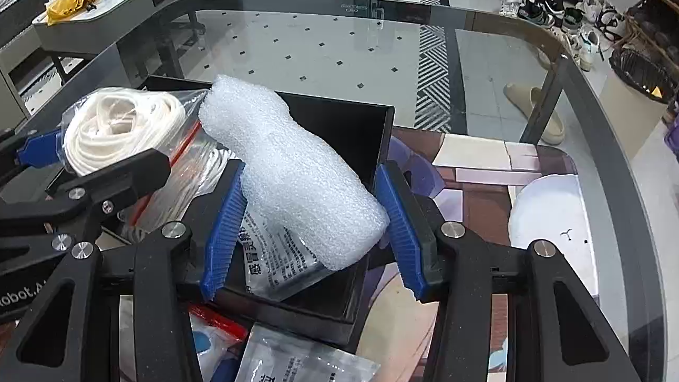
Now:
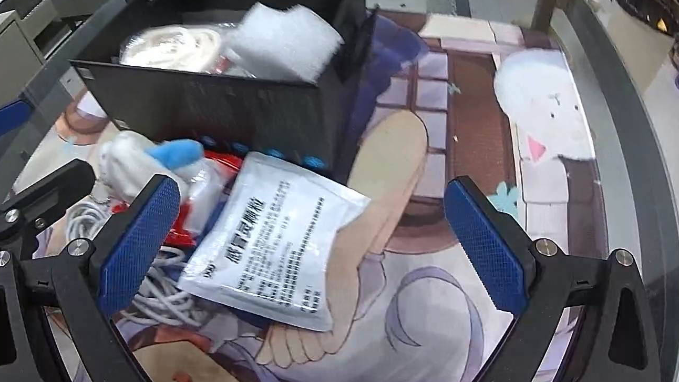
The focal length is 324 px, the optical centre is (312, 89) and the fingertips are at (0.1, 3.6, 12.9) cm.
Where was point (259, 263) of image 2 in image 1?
out of view
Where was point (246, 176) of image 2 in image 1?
[255, 351]
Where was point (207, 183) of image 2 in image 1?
[212, 348]
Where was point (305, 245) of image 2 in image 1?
out of view
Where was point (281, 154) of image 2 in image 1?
[292, 328]
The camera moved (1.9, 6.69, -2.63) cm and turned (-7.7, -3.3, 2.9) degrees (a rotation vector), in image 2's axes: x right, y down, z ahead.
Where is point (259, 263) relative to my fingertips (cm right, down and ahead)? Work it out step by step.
Same point in image 1: out of view, so can't triangulate
Depth: about 12.8 cm
Right of the camera: about -2.4 cm
Down from the camera: about 7.8 cm
Offset = (right, down, depth) - fingertips = (-2.4, 7.8, 12.8) - (0.1, 3.6, 12.9) = (-2.5, 4.2, -0.1) cm
Between the fingers? no
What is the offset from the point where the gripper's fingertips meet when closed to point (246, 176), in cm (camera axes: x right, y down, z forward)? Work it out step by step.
Same point in image 1: (255, 351)
Lens distortion: too large to triangulate
Depth: about 16.1 cm
Right of the camera: about -3.4 cm
Down from the camera: about 4.5 cm
Offset = (right, down, depth) - fingertips = (-3.4, 4.5, 16.1) - (0.1, 3.6, 12.9) = (-3.5, 0.9, 3.2) cm
Between the fingers? no
